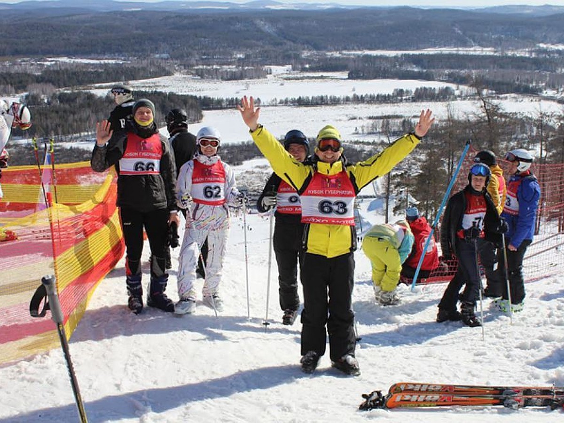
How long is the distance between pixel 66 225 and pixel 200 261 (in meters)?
1.87

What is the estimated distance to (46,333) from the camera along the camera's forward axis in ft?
14.1

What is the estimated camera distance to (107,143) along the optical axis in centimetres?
455

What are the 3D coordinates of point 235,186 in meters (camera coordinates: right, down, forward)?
(-0.44, -0.24, 5.19)

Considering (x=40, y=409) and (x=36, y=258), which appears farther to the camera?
(x=36, y=258)

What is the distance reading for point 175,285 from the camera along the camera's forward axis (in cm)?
598

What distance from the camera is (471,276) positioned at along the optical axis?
18.1 ft

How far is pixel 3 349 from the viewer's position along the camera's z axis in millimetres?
4078

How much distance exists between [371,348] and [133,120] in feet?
9.80

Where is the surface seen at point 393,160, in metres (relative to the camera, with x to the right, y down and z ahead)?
(0.83, -0.38, 4.04)

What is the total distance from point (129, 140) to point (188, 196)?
0.69m

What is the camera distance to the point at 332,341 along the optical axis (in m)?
4.23

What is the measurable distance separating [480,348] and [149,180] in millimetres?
3285

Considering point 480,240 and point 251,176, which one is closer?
point 480,240

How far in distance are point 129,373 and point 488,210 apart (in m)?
3.73

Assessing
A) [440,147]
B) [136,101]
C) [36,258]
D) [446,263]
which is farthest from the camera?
[440,147]

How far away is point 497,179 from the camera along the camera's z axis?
19.8 feet

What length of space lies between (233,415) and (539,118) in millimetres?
32030

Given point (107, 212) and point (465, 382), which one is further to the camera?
point (107, 212)

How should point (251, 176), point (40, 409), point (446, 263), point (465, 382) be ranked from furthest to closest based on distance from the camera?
point (251, 176) > point (446, 263) > point (465, 382) > point (40, 409)

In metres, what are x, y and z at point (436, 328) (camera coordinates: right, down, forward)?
(1.61, 1.22, 5.64)

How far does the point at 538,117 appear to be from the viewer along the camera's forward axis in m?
32.6

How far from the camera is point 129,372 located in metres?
3.90
